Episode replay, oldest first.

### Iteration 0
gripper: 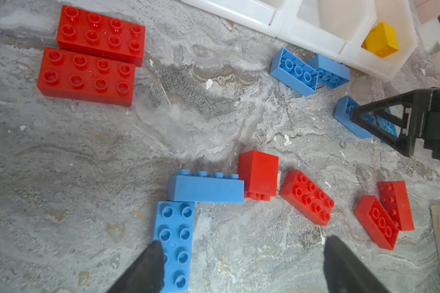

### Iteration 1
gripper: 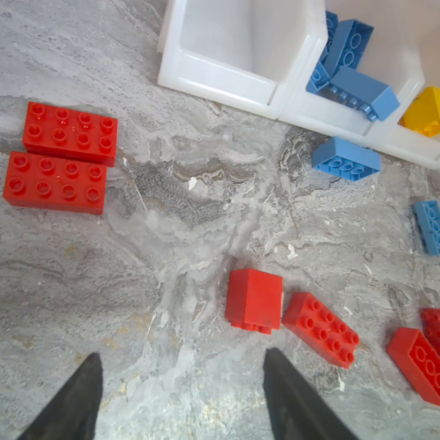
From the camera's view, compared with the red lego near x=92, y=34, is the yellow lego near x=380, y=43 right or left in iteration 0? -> right
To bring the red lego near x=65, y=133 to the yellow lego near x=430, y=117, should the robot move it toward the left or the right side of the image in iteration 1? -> right
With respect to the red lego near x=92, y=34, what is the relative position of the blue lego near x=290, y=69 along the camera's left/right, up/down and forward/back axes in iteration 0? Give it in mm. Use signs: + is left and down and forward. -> (-187, 6, 102)
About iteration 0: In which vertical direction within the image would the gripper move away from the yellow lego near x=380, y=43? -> down
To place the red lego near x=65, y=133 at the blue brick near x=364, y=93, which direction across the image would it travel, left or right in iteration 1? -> right
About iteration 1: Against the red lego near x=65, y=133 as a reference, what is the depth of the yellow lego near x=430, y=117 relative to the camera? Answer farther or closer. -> farther
